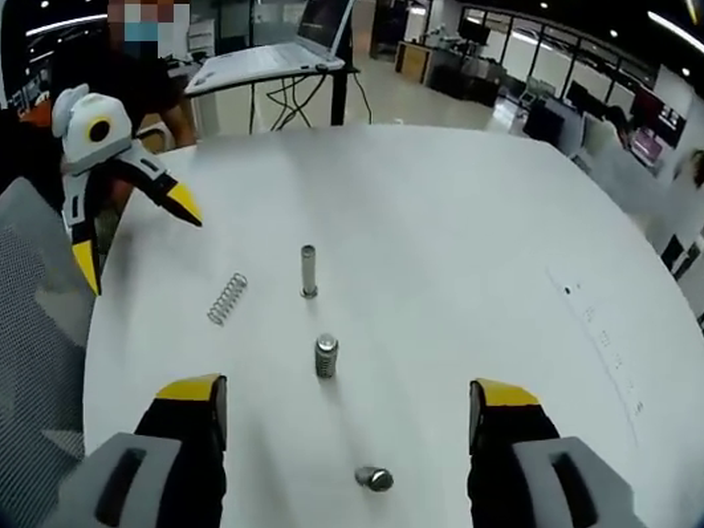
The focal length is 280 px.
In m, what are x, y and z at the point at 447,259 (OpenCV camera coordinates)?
(0.112, -0.005, 0.318)

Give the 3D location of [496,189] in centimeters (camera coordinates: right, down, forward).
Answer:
(26.2, -13.4, 44.9)

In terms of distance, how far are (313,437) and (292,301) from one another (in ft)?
0.412

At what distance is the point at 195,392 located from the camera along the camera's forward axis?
0.219ft

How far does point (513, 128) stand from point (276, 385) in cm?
454.4

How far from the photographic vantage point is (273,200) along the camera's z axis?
35.4 cm

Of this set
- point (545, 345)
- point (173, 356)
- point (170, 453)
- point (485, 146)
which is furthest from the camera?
point (485, 146)

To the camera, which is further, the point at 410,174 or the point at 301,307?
the point at 410,174

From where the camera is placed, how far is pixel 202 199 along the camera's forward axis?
13.65 inches

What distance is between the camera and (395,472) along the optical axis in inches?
6.58

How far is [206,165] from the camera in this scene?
0.407 metres

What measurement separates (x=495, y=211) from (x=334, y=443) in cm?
39.1

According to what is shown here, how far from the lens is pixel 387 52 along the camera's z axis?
14.639 ft

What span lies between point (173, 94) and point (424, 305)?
0.917 metres

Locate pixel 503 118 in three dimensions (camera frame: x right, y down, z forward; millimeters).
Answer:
(2444, -2309, 3604)

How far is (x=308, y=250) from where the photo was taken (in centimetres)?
22.5

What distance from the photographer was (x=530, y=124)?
322.6 centimetres

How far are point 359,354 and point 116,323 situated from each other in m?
0.252

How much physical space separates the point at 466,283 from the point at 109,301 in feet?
1.322

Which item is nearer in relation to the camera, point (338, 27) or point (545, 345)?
point (545, 345)

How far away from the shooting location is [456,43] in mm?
3533

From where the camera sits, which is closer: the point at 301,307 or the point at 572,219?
the point at 301,307

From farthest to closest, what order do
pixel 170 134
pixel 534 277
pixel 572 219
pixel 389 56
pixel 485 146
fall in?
pixel 389 56, pixel 170 134, pixel 485 146, pixel 572 219, pixel 534 277
